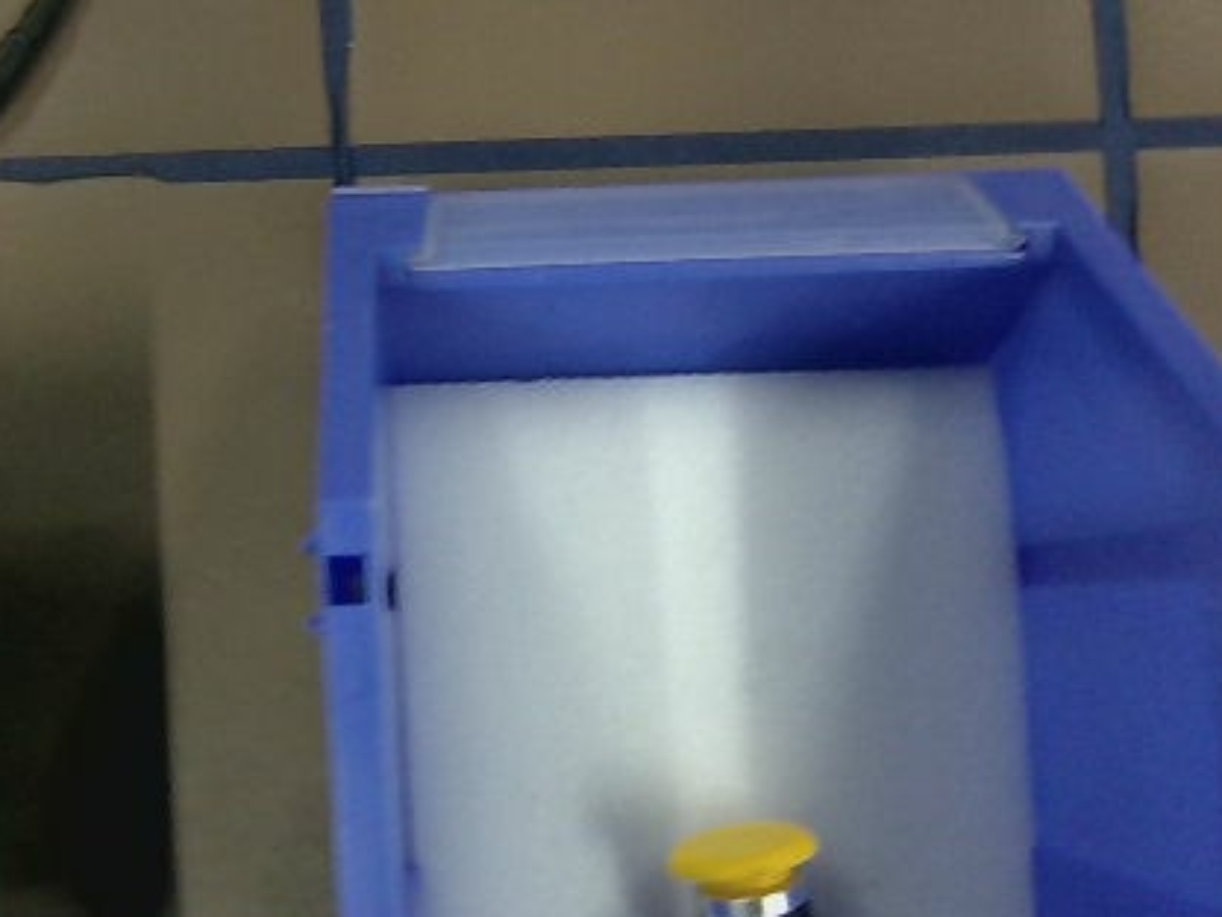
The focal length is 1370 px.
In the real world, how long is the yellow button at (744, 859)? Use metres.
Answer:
About 0.036 m.
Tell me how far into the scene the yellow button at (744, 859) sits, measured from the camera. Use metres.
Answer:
About 0.355 m.
